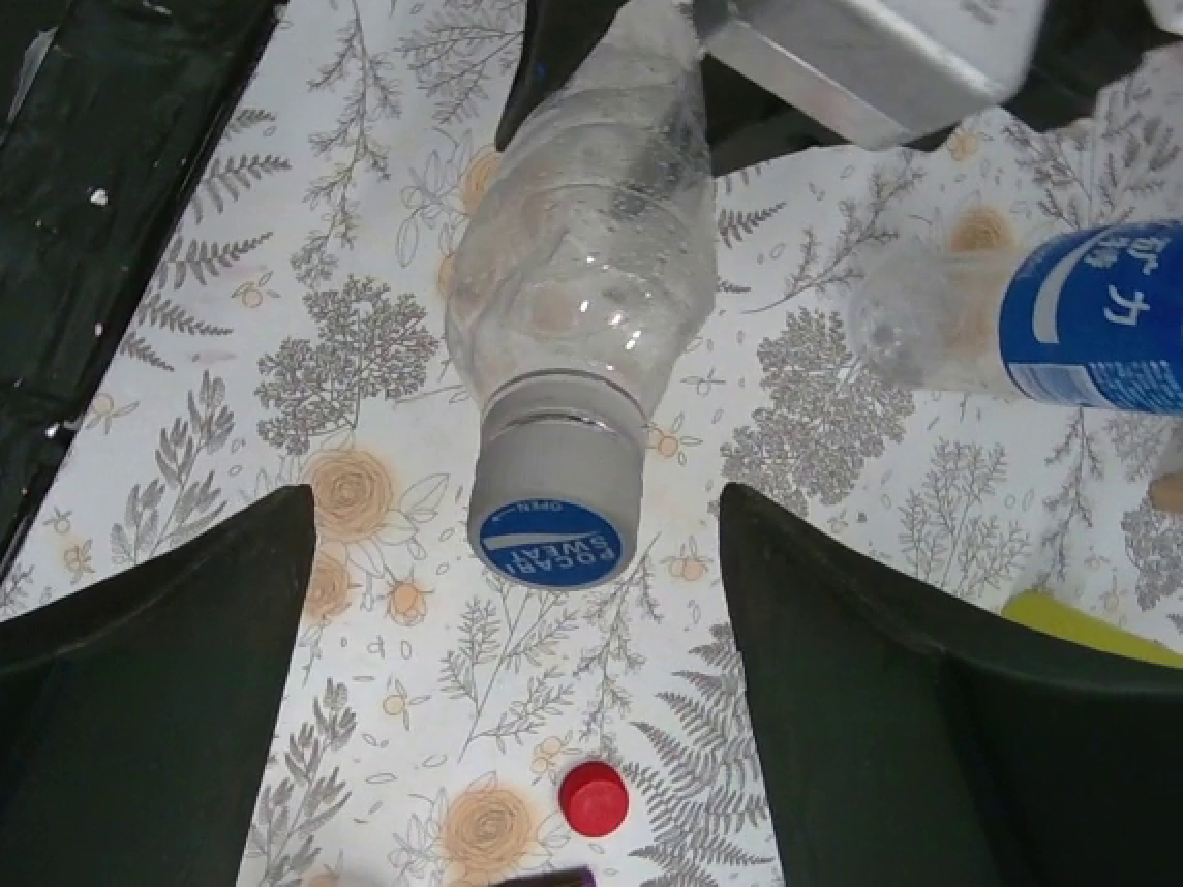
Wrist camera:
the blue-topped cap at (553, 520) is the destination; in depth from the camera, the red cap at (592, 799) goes closer
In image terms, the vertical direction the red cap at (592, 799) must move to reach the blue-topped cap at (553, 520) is up.
